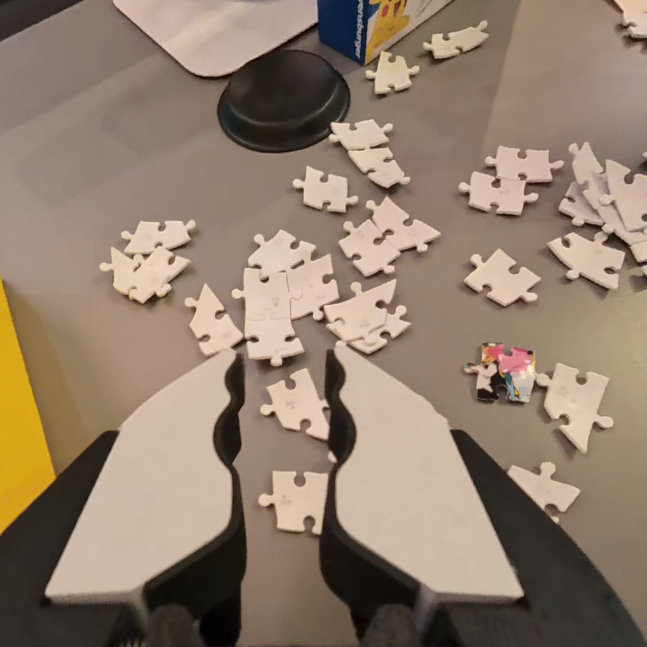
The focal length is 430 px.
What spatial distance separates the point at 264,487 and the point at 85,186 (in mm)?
235

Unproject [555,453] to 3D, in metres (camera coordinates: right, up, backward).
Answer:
(0.104, -0.061, -0.197)

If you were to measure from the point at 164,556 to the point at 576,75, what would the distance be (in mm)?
373

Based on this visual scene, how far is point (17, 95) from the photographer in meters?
0.338

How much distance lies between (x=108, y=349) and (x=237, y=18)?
28.6 centimetres

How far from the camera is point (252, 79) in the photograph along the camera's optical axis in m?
0.314

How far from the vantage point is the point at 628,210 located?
10.10 inches

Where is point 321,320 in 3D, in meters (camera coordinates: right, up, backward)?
(-0.003, -0.001, -0.234)

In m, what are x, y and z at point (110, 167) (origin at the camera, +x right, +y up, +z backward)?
(-0.147, 0.102, -0.297)

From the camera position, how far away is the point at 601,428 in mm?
203

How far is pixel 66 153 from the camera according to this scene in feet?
1.001

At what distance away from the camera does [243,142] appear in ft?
0.983

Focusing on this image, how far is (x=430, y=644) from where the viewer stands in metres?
0.059

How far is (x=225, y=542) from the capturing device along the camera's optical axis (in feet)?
0.208

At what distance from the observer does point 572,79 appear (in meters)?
0.319
